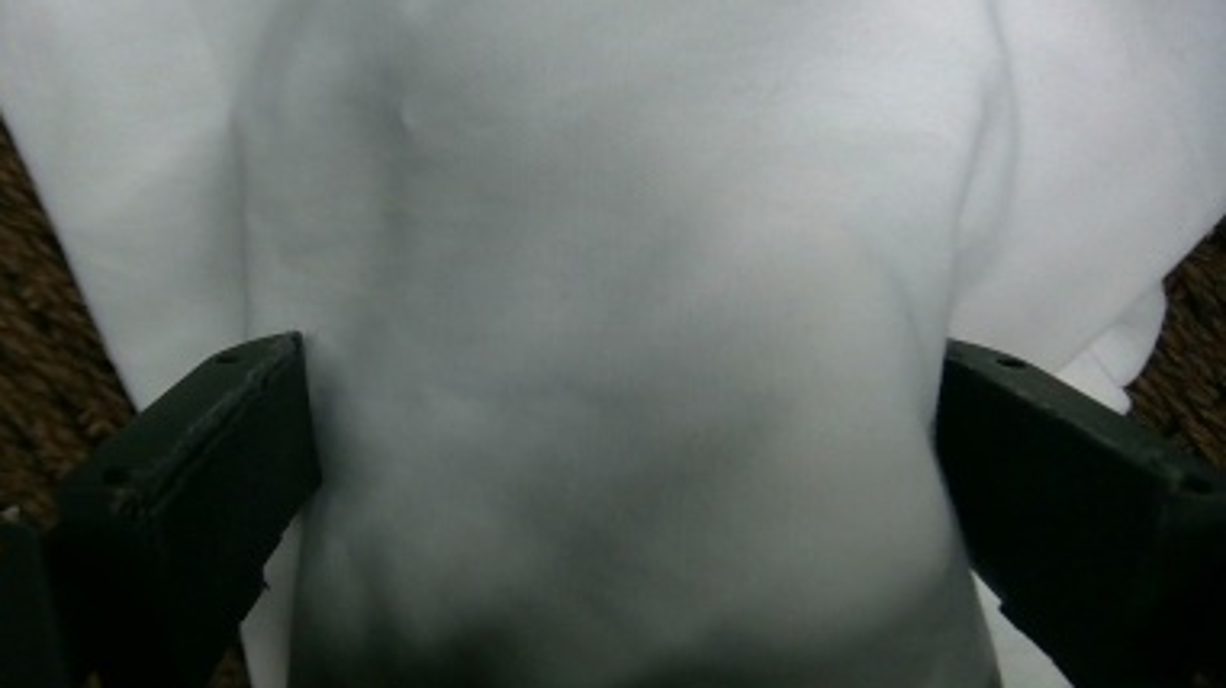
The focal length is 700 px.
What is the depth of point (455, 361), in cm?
8.8
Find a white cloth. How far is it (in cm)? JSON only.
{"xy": [619, 262], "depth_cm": 8.1}
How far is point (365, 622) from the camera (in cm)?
9.2
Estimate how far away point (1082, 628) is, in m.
0.067
